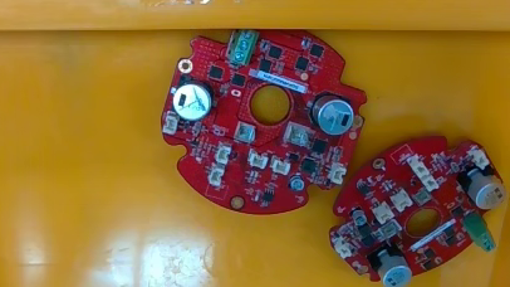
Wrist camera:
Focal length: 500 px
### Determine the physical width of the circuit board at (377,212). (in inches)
My estimate is 3.5 inches.

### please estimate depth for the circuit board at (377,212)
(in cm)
Around 24.8 centimetres.

